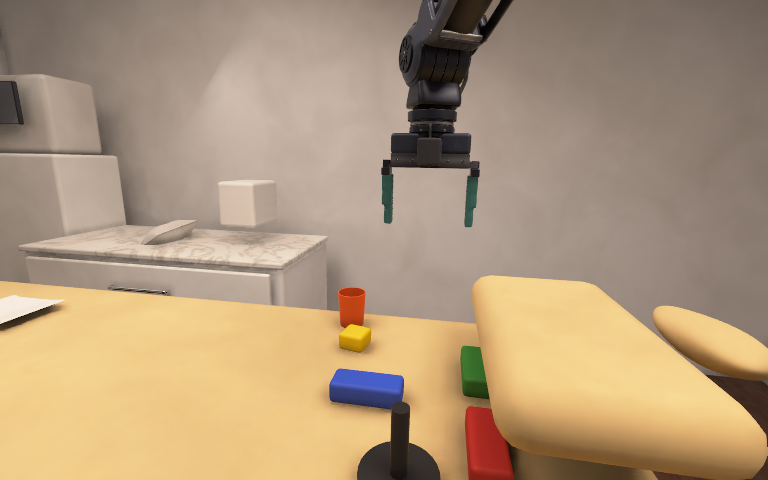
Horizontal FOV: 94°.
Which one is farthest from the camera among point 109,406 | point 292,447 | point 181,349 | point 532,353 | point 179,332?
point 179,332

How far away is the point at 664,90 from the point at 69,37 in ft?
11.842

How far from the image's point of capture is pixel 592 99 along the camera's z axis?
6.296 feet

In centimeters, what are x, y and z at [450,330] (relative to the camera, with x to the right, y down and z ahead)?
(17.2, 23.4, 92.5)

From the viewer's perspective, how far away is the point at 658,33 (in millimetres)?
1809

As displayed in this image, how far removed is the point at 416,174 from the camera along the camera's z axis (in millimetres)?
2159

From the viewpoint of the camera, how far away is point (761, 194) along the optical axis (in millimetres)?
1878

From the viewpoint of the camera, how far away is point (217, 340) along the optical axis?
85.1 cm

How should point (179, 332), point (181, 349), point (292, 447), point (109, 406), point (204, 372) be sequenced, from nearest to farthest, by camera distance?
1. point (292, 447)
2. point (109, 406)
3. point (204, 372)
4. point (181, 349)
5. point (179, 332)

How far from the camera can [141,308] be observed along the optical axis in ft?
3.357

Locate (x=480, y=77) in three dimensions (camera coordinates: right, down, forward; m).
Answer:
(0.537, -0.905, 1.989)

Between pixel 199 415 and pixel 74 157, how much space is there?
217.9cm

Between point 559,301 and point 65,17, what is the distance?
3321mm

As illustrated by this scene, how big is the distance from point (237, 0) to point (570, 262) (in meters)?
2.515

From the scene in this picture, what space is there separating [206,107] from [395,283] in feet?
5.456

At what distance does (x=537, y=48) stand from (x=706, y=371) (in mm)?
2111

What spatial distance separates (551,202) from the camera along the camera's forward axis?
6.764 ft

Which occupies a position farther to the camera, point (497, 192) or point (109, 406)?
point (497, 192)

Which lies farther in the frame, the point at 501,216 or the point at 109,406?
the point at 501,216

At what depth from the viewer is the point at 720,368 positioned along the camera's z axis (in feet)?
1.590

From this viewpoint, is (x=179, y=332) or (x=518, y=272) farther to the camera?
(x=518, y=272)

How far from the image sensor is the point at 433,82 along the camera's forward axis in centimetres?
48.1

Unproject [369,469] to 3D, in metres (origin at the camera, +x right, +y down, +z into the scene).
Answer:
(-0.019, 0.306, 0.476)
